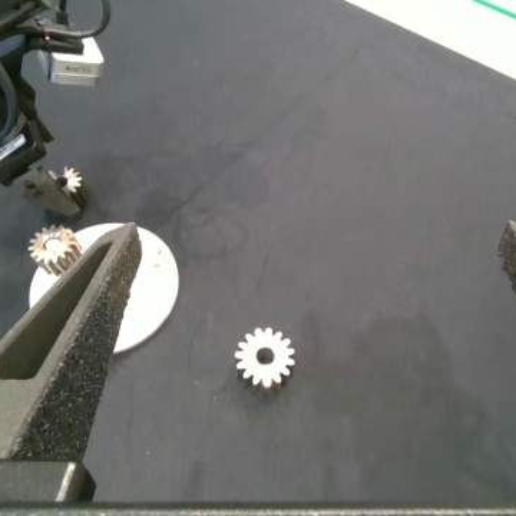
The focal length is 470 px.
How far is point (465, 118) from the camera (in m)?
0.578
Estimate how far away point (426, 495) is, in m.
0.371
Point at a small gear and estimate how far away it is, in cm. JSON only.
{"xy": [265, 351], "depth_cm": 41.5}
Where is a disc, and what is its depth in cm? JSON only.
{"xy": [154, 287], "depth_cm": 44.4}
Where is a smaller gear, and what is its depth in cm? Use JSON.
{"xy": [68, 179], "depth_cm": 48.1}
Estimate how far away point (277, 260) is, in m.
0.471
